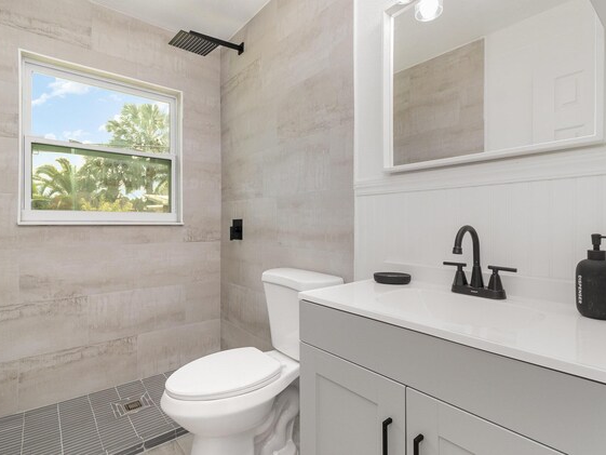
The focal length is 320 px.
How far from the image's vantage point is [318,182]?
1668 mm

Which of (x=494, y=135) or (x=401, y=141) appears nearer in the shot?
(x=494, y=135)

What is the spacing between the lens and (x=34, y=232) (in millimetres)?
1844

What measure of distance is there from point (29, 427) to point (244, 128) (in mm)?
2104

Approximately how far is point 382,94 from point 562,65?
0.60m

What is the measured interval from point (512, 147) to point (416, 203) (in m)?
0.36

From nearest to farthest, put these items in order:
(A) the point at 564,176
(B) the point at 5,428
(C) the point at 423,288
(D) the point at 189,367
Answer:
(A) the point at 564,176
(C) the point at 423,288
(D) the point at 189,367
(B) the point at 5,428

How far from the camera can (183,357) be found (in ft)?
7.74

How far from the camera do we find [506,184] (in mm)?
1037

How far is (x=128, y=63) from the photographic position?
214 centimetres

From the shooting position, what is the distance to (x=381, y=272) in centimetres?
131

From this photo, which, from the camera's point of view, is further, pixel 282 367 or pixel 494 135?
pixel 282 367

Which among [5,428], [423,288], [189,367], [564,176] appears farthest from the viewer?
[5,428]

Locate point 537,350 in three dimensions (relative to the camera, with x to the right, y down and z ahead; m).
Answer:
(0.43, 0.22, 0.60)

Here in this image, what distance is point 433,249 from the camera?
3.98 feet

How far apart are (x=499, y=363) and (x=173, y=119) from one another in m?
2.46

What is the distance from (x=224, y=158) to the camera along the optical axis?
8.14 ft

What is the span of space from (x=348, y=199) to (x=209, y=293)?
148 centimetres

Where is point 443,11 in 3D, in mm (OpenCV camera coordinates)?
(520, -801, 1214)

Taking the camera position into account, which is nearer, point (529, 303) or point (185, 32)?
point (529, 303)

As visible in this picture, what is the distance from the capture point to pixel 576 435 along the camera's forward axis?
1.78 ft

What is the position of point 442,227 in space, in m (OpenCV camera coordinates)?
(0.50, 0.00, 1.19)

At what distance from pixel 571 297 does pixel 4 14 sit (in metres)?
2.86
